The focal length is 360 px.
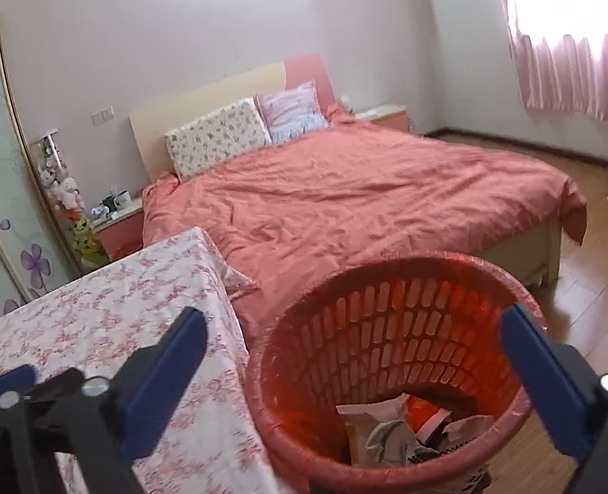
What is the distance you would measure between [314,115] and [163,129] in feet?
3.550

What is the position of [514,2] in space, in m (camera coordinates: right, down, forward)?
(1.400, -1.674, 1.739)

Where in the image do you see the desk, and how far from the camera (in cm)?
(123, 300), 51.1 cm

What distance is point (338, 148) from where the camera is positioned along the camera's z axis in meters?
1.888

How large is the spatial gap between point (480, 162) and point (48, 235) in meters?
2.727

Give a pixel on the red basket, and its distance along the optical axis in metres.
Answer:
(293, 440), 0.255 metres

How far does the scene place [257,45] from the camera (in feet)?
7.830

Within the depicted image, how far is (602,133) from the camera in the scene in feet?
5.387

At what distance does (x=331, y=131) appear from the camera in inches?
88.82

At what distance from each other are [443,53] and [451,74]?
8.35 inches

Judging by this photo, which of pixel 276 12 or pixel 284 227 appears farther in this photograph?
pixel 276 12

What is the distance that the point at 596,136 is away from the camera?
169.7 cm

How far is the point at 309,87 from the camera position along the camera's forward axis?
2490mm

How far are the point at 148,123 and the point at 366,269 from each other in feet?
7.706

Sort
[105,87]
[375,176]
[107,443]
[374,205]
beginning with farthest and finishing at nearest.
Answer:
1. [105,87]
2. [375,176]
3. [374,205]
4. [107,443]

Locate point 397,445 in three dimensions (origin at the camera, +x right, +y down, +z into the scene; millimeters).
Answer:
(97, 229, 357)

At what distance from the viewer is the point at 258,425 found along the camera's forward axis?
27.1 centimetres

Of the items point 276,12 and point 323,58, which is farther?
point 323,58

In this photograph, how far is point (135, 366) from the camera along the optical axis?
0.086 meters
